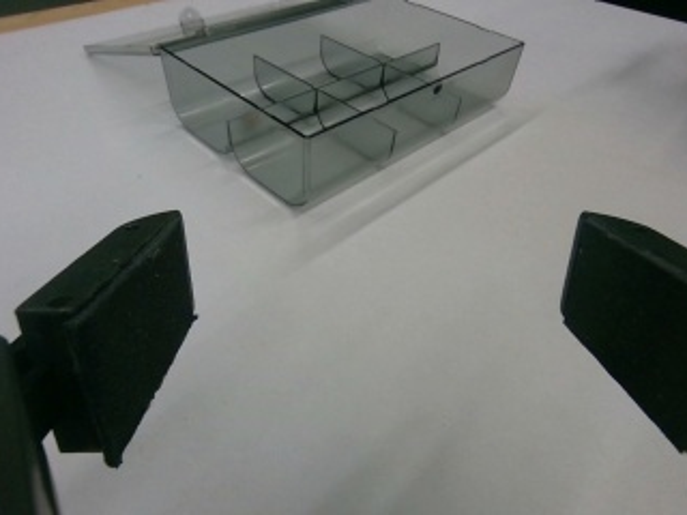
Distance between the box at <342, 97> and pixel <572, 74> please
20.3 centimetres.
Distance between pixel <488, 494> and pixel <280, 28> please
28.6 centimetres.
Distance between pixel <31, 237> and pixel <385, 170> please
17.7 centimetres.
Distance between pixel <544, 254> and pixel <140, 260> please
19.1 centimetres.
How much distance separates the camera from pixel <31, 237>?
21.0 centimetres.
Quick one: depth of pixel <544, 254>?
22.0 centimetres.
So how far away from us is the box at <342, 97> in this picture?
30.5 centimetres.
